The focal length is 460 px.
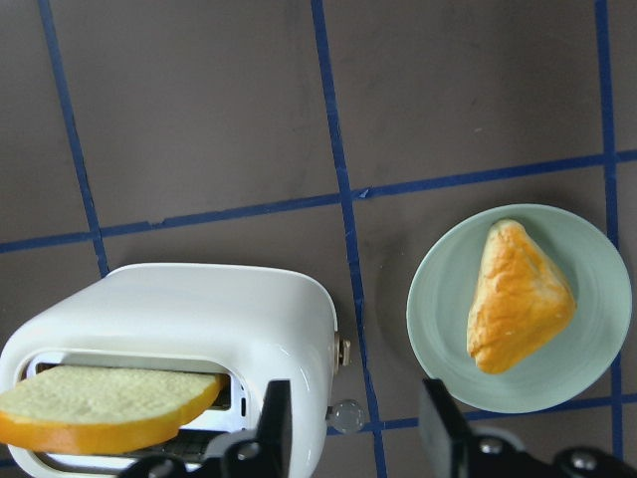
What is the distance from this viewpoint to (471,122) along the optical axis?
0.41 meters

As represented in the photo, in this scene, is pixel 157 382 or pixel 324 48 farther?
pixel 324 48

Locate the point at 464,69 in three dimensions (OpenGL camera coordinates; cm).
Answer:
(12.3, 14.7, -40.4)

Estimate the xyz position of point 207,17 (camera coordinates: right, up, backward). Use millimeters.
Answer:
(-104, 194, -408)

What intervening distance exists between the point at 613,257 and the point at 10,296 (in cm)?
58.5

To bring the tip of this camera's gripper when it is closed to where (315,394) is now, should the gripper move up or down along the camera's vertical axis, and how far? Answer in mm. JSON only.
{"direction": "down", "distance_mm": 44}

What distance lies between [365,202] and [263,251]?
4.31 inches

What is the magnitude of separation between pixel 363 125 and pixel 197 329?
231mm

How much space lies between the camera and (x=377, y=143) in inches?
16.56

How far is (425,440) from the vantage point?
156mm

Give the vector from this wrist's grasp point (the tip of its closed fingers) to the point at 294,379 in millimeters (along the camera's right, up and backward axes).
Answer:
(-30, -32, -136)

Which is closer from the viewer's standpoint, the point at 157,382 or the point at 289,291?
the point at 157,382

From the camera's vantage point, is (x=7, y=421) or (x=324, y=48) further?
(x=324, y=48)

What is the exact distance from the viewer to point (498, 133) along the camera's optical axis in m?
0.41

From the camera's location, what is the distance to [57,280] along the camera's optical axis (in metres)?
0.46

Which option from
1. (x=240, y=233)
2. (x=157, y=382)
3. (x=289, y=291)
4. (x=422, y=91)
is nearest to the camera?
(x=157, y=382)

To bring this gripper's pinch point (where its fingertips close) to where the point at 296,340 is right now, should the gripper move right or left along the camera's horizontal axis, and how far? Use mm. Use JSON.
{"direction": "left", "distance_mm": 30}

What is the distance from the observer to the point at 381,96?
1.353 feet

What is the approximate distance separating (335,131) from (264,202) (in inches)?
3.71

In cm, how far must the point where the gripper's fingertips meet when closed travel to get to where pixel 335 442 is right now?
35.5

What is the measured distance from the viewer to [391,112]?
1.360 ft

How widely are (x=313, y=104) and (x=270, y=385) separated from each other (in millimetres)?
316

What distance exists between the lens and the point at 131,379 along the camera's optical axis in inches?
11.11

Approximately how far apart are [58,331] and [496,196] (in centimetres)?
36.9

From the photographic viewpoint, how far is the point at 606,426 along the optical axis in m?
0.46

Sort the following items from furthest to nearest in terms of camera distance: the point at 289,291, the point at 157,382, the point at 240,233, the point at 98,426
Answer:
the point at 240,233 > the point at 289,291 > the point at 157,382 > the point at 98,426

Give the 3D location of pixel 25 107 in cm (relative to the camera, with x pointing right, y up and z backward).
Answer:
(-28.2, 12.1, -43.1)
